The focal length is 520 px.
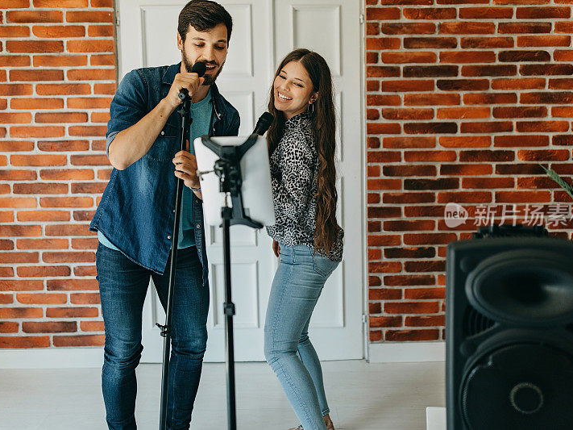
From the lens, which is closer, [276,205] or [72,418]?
[276,205]

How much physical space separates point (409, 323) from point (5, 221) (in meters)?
2.28

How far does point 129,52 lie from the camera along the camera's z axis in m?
2.79

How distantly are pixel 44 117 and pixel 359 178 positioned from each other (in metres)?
1.72

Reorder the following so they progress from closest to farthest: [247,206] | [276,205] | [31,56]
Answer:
[247,206] → [276,205] → [31,56]

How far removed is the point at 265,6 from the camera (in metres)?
2.77

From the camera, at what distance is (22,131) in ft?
9.18

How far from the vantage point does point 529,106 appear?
274 cm

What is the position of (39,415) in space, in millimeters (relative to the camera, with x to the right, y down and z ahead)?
(-1109, 903, 2367)

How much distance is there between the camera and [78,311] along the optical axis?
9.44 feet

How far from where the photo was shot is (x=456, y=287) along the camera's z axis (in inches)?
31.3

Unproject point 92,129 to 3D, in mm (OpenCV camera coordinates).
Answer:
(-1031, -454, 2787)

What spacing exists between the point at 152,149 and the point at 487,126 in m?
1.84

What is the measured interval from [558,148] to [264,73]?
1.64 meters

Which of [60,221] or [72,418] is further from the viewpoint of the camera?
[60,221]

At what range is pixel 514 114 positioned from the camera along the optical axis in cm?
275

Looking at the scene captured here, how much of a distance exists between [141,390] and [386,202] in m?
1.59

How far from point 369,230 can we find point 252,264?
68cm

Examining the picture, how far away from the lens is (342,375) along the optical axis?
108 inches

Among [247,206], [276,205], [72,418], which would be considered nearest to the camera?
[247,206]

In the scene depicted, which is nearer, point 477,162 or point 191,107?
point 191,107

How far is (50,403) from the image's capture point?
248cm

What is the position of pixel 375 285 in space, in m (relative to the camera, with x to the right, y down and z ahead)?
(0.49, 0.39, 2.85)
